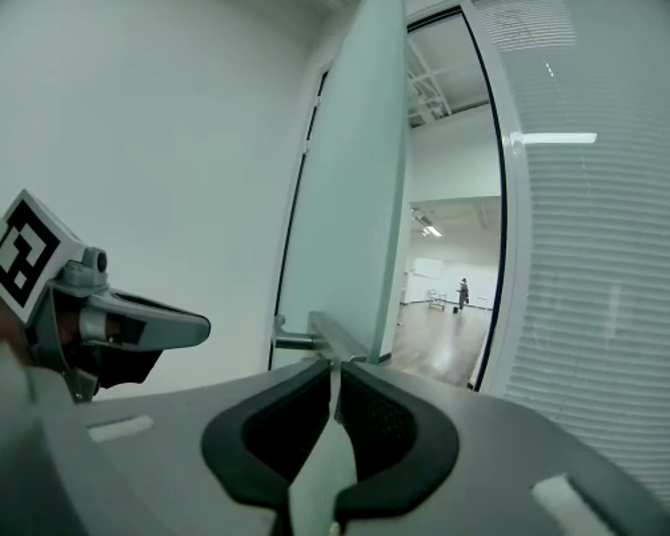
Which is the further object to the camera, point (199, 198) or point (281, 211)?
point (281, 211)

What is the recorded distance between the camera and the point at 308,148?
94.1cm

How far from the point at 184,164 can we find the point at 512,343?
4.252 feet

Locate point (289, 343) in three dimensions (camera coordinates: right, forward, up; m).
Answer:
(-0.055, 0.235, -0.092)

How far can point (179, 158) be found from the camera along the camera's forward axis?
0.722 meters

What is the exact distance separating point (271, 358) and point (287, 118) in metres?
1.336

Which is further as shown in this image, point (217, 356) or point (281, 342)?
point (217, 356)

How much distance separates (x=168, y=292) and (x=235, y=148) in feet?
2.494

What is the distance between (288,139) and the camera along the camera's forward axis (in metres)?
1.014

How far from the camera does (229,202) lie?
885 millimetres

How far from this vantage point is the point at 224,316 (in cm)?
89.5

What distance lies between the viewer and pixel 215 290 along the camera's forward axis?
0.868m

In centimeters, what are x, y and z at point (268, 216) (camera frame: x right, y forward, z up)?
(-34.3, 99.3, 26.4)

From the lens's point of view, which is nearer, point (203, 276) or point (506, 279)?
point (506, 279)

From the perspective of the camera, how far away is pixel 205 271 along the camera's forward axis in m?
0.840

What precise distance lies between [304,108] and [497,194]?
2024 millimetres

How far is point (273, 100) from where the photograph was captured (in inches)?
37.95

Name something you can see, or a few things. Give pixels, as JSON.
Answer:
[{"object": "open doorway", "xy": [450, 303]}]
